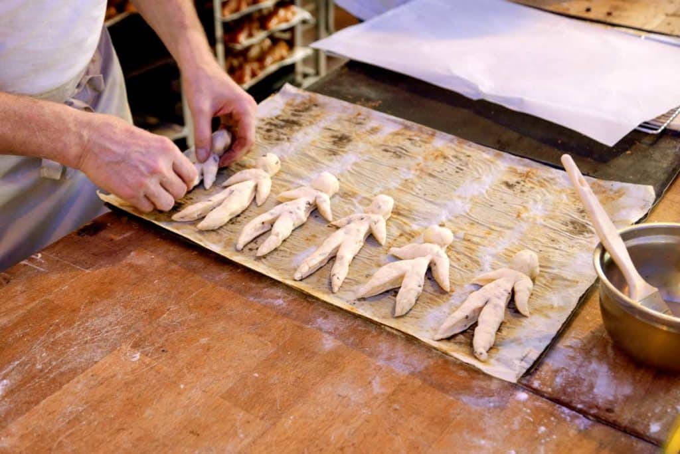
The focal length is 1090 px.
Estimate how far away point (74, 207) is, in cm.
143.9
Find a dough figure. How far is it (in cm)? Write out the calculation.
Pixel: (493, 302)
Edge pixels: (438, 339), (536, 256)
Apparent size = sqrt((536 - 438)^2 + (339 - 256)^2) = 128 px
Real size ≈ 13.5 cm
Distance from the camera = focal length * real size / apparent size = 1090 * 13.5 / 128 = 115.0 cm
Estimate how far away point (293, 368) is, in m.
1.076
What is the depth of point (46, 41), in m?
1.314
